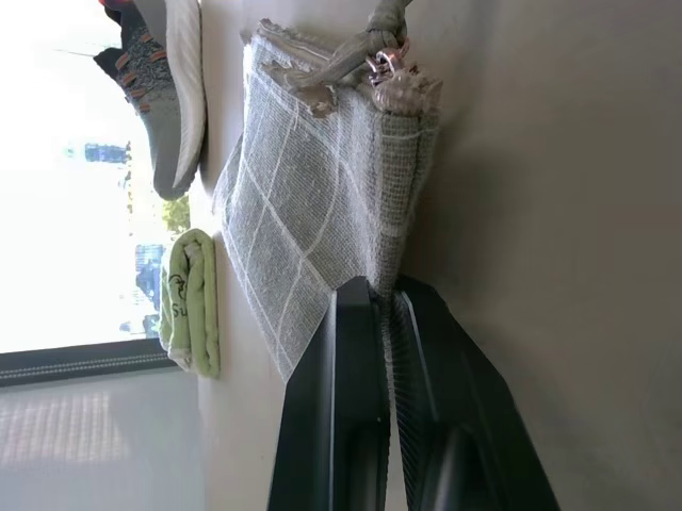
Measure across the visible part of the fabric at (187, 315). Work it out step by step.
Real size ≈ 13.3 cm
Edge pixels: (185, 233), (190, 370)
Size in the image = √((190 - 185)² + (370 - 233)²) = 137 px
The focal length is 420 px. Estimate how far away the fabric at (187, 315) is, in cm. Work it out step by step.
Distance from the camera = focal length × real size / size in the image = 420 × 13.3 / 137 = 40.8 cm
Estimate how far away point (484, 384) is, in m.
0.07
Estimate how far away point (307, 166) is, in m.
0.14
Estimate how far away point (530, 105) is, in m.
0.07
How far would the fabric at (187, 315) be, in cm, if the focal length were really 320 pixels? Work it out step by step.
Distance from the camera = focal length × real size / size in the image = 320 × 13.3 / 137 = 31.1 cm
